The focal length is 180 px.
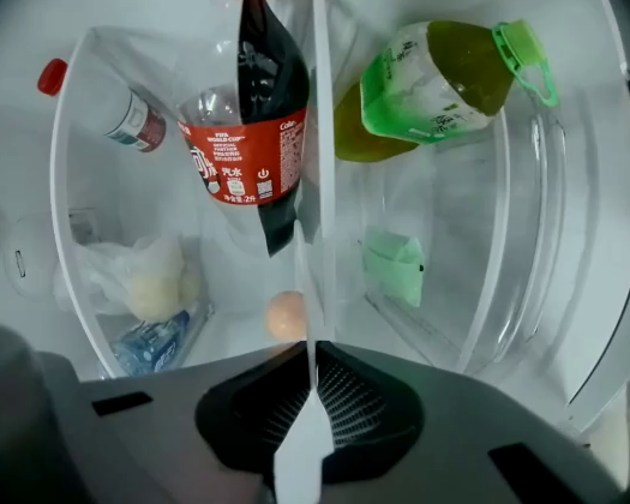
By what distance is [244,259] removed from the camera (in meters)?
0.363

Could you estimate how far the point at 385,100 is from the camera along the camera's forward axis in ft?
0.427

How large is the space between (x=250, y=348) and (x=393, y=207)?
1.297ft

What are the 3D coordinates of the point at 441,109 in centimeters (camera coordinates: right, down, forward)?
(9.8, -11.1, 10.3)

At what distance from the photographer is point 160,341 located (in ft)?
0.618

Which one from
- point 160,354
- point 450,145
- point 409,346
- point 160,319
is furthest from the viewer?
point 450,145

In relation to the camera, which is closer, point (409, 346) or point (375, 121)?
point (375, 121)

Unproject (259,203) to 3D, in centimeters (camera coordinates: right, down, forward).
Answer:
(-5.1, -4.5, 16.1)

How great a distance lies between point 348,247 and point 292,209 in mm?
215

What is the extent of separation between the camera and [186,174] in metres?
0.306

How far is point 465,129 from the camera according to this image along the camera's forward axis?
122 mm

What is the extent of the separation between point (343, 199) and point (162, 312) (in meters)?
0.381

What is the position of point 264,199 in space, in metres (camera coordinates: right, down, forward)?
(-0.046, -0.048, 0.159)

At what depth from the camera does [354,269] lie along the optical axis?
409 mm

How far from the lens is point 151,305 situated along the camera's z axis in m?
0.198

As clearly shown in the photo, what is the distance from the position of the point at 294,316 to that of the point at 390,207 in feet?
1.090

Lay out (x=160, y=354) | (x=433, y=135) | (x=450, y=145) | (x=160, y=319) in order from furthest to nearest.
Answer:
1. (x=450, y=145)
2. (x=160, y=319)
3. (x=160, y=354)
4. (x=433, y=135)

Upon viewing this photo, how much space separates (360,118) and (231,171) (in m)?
0.159

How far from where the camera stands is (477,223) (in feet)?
0.915

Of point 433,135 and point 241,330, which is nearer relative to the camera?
point 433,135

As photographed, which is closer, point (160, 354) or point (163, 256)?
point (160, 354)

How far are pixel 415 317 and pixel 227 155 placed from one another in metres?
0.395

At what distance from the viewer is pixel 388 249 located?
0.281m
